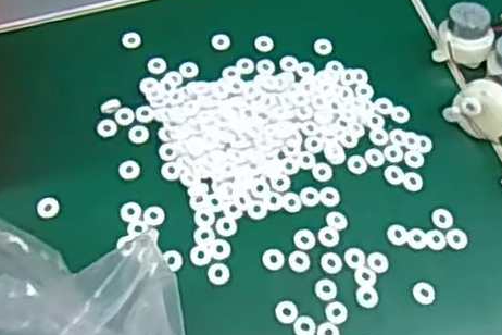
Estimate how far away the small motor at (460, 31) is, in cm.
45.4
